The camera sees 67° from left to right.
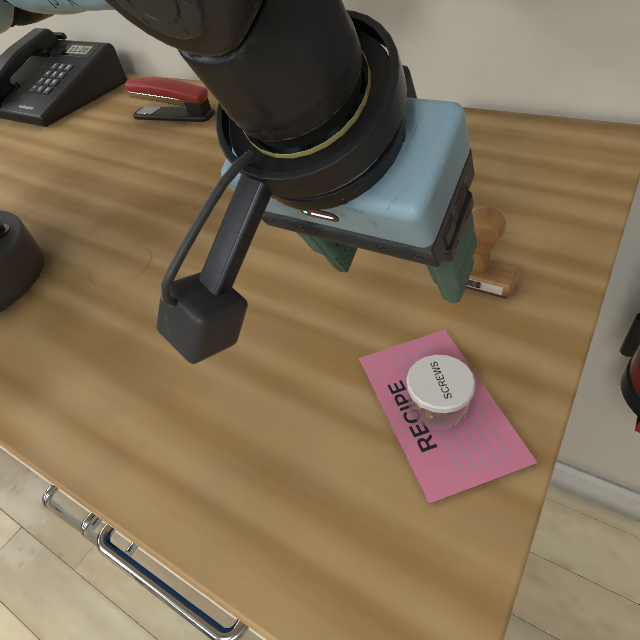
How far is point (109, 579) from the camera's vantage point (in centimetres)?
117.7

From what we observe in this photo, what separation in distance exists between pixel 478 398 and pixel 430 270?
0.140 m

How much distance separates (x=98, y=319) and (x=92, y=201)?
240 mm

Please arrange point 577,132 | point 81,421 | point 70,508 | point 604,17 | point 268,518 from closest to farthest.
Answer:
point 268,518
point 81,421
point 604,17
point 577,132
point 70,508

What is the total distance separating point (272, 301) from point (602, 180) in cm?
37.4

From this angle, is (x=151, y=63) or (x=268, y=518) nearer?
(x=268, y=518)

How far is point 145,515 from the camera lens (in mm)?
326

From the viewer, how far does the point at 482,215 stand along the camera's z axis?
379 mm

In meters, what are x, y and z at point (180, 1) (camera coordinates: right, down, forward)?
(-0.031, -0.071, 0.107)

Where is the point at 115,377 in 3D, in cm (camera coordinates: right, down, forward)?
(-17.7, 5.0, 41.5)

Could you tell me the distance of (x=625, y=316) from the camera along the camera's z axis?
773 millimetres

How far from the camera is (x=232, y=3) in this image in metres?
0.104

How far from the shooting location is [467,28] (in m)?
0.608

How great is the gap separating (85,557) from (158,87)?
1.129 meters

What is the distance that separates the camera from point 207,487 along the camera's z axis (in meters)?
0.334

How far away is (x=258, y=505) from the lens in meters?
0.320

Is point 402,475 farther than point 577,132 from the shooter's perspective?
No

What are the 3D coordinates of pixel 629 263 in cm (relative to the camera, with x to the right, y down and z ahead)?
(45.6, -8.3, 70.9)

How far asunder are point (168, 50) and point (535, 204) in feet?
2.427

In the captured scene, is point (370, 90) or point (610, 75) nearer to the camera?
point (370, 90)

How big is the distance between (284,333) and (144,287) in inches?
6.75

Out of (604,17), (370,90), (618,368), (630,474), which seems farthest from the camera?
(630,474)

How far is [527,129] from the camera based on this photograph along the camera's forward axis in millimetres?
607
